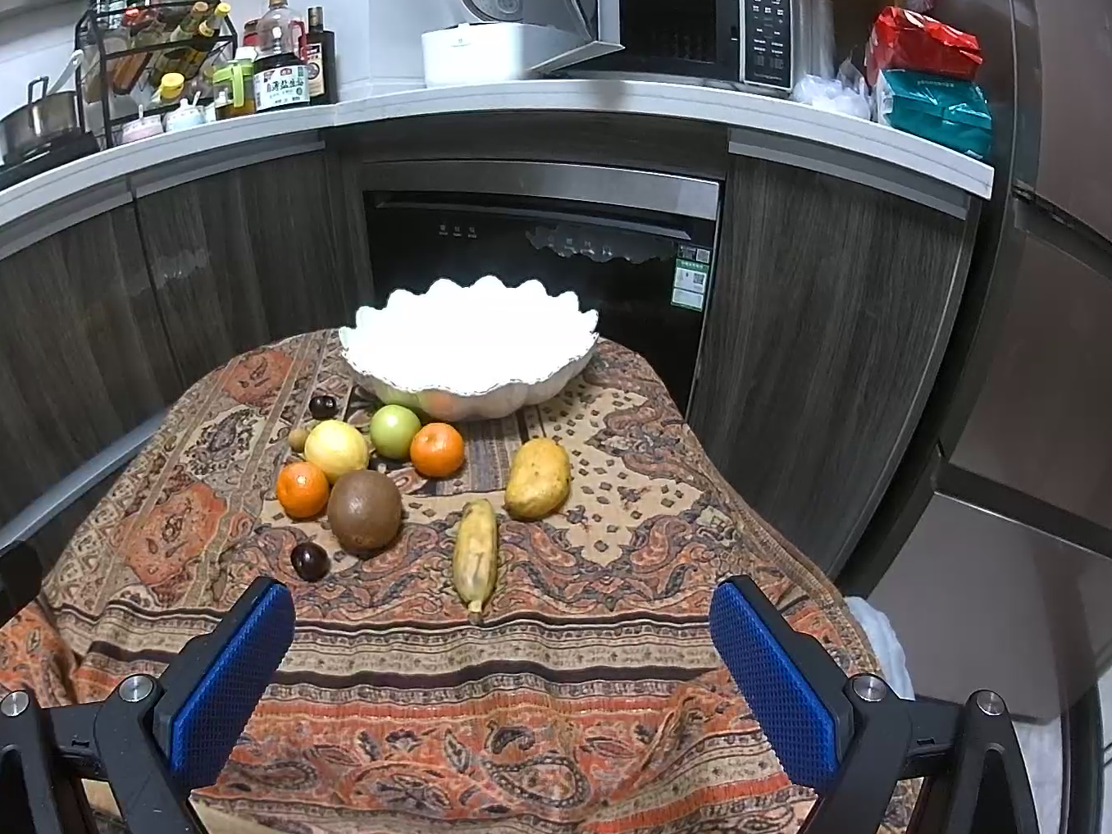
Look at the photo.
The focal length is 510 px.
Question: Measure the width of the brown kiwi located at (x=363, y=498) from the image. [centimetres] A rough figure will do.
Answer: About 6 centimetres.

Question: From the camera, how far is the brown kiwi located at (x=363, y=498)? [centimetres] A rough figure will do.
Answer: About 36 centimetres.

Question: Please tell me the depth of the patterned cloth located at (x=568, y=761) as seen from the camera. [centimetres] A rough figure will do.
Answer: About 22 centimetres.

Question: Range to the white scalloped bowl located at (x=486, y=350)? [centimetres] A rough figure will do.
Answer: About 62 centimetres.

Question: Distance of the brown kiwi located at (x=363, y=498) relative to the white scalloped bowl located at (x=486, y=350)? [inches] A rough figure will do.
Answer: About 12 inches.

